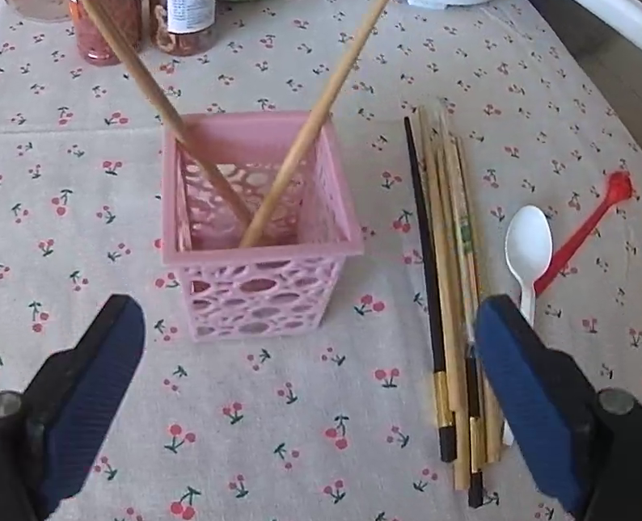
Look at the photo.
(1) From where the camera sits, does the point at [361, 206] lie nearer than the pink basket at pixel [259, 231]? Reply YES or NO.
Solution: NO
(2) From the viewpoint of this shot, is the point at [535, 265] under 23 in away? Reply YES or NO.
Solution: YES
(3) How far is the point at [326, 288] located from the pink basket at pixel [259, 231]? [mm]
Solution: 40 mm
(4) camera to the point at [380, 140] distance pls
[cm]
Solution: 35.4 cm
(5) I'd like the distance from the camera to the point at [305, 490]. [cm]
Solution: 23.4 cm
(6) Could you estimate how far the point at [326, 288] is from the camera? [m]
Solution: 0.228 m
